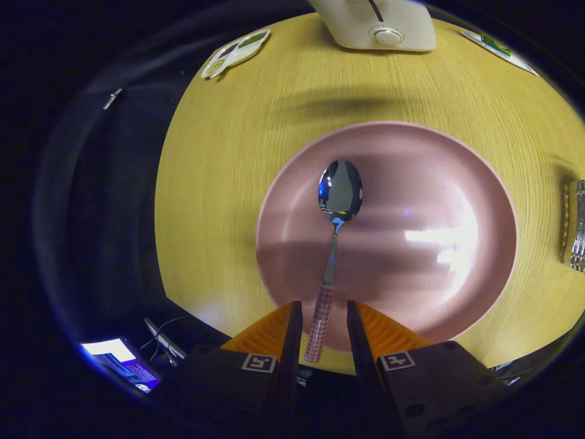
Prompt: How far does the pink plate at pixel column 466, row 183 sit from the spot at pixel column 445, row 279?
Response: Roughly 8.8 cm

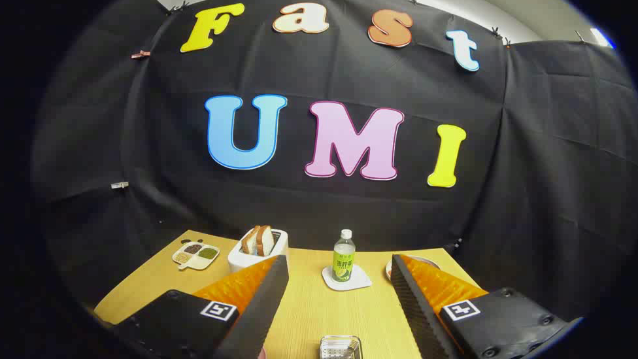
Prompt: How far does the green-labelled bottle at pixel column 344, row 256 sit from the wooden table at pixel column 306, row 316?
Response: Roughly 23.1 cm

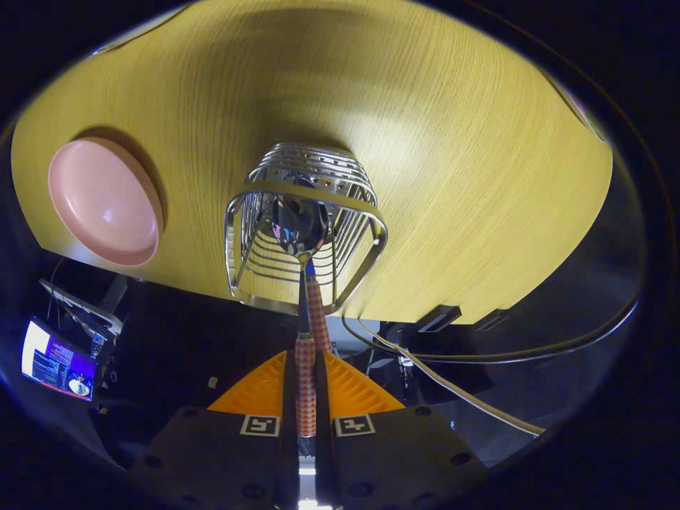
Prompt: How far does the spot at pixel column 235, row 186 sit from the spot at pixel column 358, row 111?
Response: Roughly 12.5 cm

